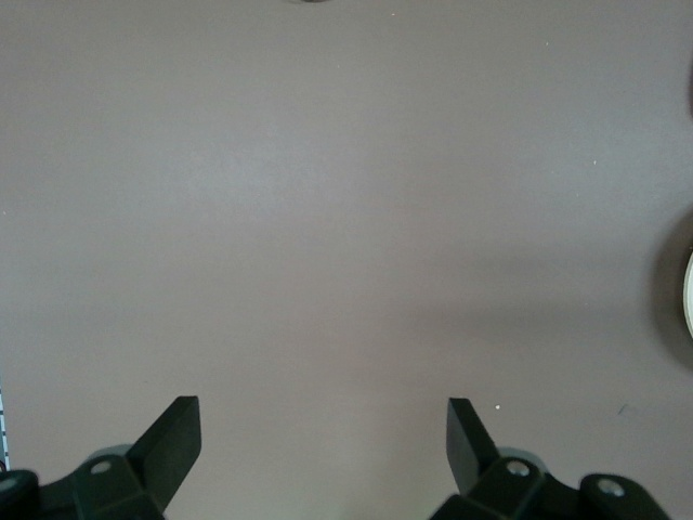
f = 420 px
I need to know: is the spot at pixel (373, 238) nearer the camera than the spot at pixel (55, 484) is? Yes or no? no
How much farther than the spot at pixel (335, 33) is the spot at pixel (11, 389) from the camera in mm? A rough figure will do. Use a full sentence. The additional distance from the camera to the spot at pixel (11, 389), beyond the spot at pixel (335, 33), is 123 mm.
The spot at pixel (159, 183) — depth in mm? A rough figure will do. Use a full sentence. Along the camera's viewing axis, the spot at pixel (159, 183) is 656 mm out.
